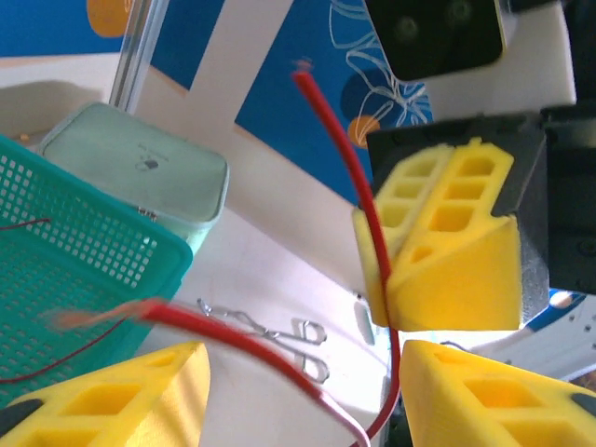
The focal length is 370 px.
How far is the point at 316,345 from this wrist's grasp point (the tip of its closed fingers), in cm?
52.4

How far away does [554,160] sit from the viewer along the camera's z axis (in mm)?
129

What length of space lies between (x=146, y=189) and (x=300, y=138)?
0.32m

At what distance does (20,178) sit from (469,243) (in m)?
0.52

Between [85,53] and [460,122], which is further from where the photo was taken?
[85,53]

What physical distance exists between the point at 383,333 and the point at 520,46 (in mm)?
623

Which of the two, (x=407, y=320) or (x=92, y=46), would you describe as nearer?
(x=407, y=320)

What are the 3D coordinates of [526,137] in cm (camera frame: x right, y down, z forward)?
(7.1, -2.7, 11.4)

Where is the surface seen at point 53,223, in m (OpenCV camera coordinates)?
(-0.309, 0.001, 0.458)

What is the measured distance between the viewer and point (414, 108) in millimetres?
637

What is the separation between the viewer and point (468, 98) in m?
0.14

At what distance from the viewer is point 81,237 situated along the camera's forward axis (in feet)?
1.52

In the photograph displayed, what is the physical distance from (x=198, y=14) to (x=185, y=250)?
476mm

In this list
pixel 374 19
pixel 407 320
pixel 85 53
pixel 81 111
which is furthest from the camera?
pixel 85 53

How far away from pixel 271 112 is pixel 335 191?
20.1 centimetres

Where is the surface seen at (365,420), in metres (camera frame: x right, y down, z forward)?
(0.098, 0.290, 0.534)

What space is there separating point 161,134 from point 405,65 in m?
0.58

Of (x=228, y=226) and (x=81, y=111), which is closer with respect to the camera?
(x=81, y=111)

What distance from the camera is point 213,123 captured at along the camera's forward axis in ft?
2.48

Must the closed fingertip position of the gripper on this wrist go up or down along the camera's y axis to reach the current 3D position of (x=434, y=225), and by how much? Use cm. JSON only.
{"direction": "up", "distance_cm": 3.4}

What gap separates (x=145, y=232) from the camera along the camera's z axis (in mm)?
452

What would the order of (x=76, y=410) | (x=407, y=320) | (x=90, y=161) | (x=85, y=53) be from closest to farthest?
(x=76, y=410), (x=407, y=320), (x=90, y=161), (x=85, y=53)

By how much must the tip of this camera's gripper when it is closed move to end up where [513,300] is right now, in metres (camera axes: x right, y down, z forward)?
(0.055, -0.015, 0.002)

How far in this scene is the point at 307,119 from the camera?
27.48 inches

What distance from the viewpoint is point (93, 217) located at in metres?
0.45

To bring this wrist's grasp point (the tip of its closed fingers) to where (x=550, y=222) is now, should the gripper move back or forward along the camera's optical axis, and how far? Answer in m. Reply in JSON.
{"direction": "forward", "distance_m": 0.040}

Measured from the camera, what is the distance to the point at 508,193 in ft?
0.32
